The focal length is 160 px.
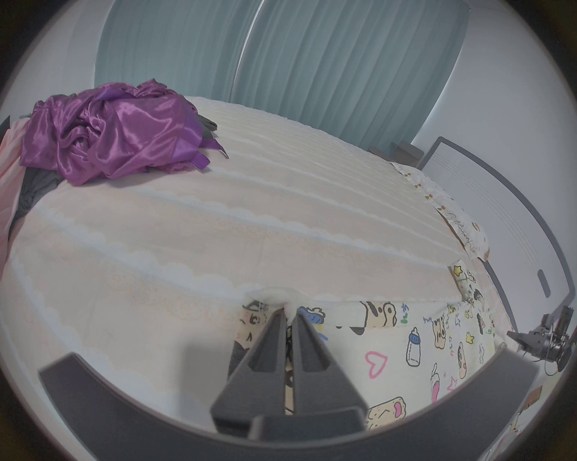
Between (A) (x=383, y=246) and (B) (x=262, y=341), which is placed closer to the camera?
(B) (x=262, y=341)

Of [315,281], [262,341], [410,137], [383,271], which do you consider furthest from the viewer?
[410,137]

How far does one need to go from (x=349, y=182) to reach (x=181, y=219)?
0.321m

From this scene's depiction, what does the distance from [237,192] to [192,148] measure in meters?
0.087

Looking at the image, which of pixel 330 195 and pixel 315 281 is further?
pixel 330 195

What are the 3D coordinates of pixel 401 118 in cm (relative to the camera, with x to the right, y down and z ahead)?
(104.7, -103.2, 102.7)

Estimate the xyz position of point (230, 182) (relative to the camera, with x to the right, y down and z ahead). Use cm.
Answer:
(-7.2, -6.1, 18.4)

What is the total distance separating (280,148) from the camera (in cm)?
33.2

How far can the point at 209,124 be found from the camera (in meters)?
0.253

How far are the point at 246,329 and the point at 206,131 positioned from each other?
28.9 centimetres

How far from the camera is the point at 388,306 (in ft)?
0.381

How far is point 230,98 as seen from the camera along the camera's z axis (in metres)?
0.908

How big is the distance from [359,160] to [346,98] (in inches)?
32.96

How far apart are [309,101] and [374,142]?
0.728 m

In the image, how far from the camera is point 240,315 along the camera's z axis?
3.56 inches

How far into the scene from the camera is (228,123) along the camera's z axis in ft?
1.263

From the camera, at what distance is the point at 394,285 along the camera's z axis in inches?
5.87

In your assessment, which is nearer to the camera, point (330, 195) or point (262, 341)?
point (262, 341)

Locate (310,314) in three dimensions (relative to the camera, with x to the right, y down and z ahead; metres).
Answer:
(0.016, 0.057, 0.097)

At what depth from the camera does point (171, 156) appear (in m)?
0.146

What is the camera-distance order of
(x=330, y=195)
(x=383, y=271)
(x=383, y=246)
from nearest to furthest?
(x=383, y=271)
(x=383, y=246)
(x=330, y=195)

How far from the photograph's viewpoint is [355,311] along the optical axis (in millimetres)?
106

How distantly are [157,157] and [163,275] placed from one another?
13.5 cm
